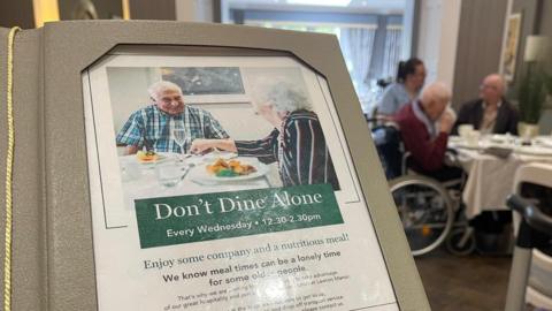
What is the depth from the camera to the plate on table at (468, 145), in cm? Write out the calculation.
Edge pixels: (453, 143), (481, 147)
Real size across the view ≈ 17.8 cm
Size in pixels = √((481 − 453)² + (147 − 143)²) = 28 px
Focal length ≈ 450 px
Depth = focal length × real size / size in pixels = 450 × 17.8 / 28 = 286.1 cm
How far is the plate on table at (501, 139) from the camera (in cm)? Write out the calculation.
Edge pixels: (490, 137), (515, 139)
Real size across the view ≈ 17.2 cm
Size in pixels = √((515 − 490)² + (139 − 137)²) = 25 px
Depth = focal length × real size / size in pixels = 450 × 17.2 / 25 = 309.6 cm
